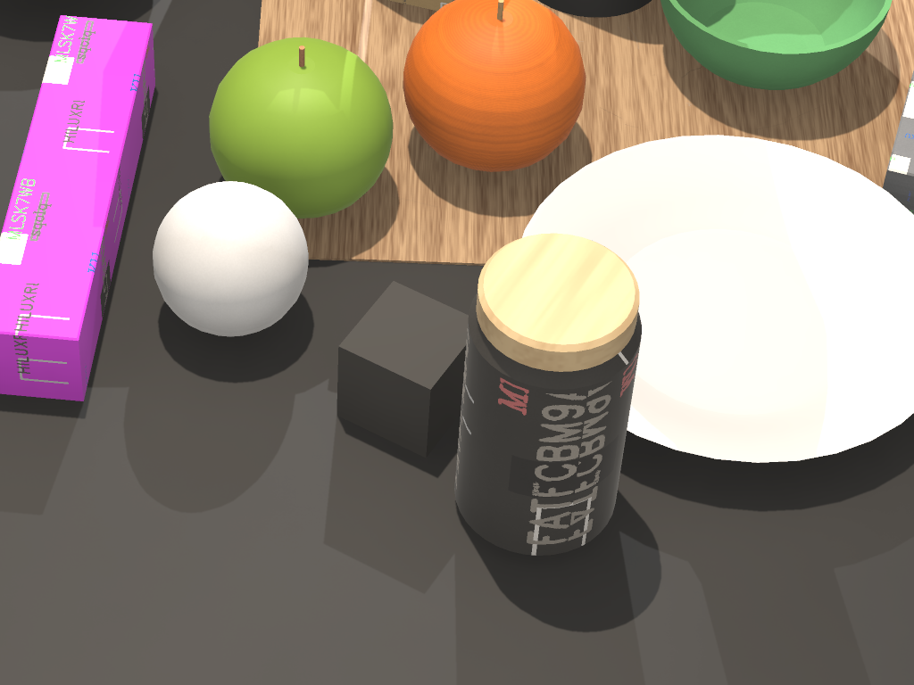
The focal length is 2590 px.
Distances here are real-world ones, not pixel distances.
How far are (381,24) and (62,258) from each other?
0.244 metres

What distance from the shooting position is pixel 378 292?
1.147 meters

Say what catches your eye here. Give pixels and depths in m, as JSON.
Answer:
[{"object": "ball", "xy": [230, 259], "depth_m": 1.076}, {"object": "box", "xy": [71, 204], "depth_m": 1.117}]

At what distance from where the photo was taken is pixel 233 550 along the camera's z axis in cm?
104.7

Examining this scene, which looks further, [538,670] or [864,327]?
[864,327]

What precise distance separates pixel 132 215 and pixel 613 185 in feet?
0.716

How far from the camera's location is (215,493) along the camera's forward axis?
3.498 ft

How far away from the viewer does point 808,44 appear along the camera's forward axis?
1264 millimetres

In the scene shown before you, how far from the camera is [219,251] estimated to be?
1076mm

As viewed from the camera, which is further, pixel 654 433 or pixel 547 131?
pixel 547 131

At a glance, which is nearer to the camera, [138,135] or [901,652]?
[901,652]

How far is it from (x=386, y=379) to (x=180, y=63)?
0.830 ft

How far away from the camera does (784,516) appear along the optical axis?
3.522ft

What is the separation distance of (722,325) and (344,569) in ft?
0.693

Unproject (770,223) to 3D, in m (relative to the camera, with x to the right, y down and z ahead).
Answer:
(0.143, -0.054, 1.177)

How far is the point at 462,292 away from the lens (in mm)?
1149

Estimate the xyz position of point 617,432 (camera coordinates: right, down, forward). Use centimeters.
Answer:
(6.3, 3.5, 101.0)

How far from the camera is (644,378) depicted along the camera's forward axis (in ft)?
3.653
